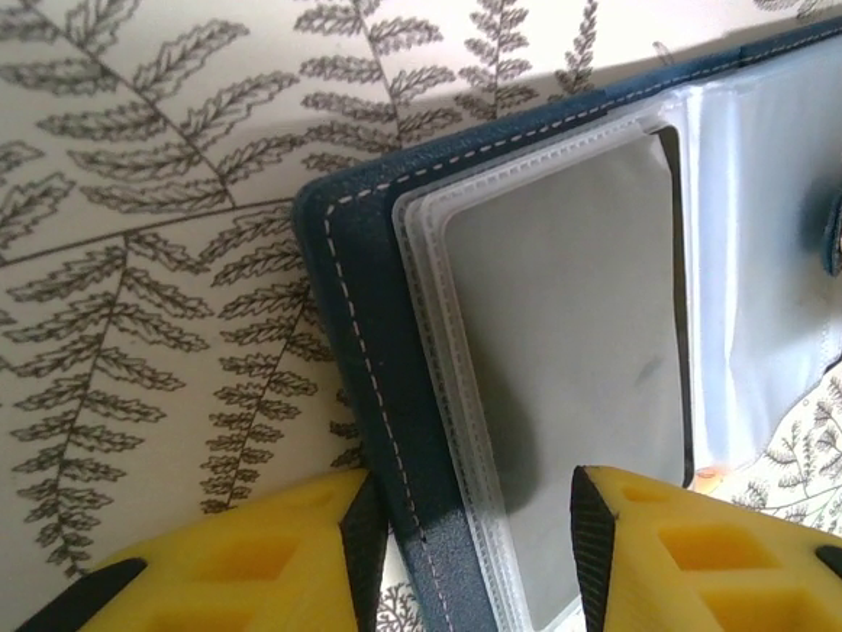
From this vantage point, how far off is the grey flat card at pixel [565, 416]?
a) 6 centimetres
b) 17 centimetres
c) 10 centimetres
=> c) 10 centimetres
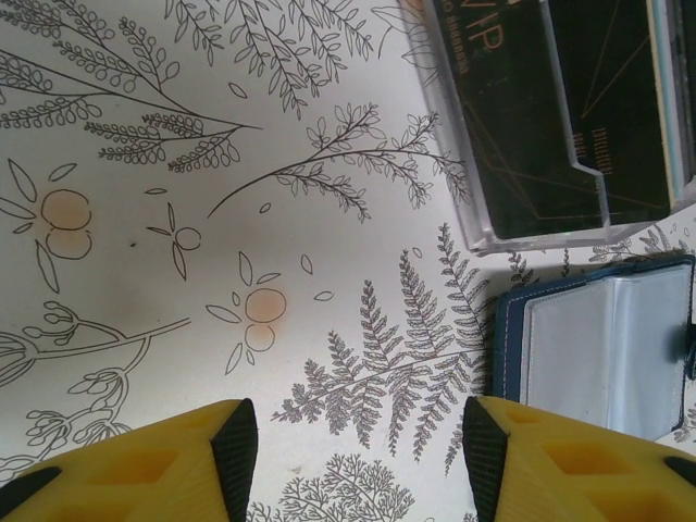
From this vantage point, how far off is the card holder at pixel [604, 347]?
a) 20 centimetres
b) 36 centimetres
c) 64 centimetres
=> a) 20 centimetres
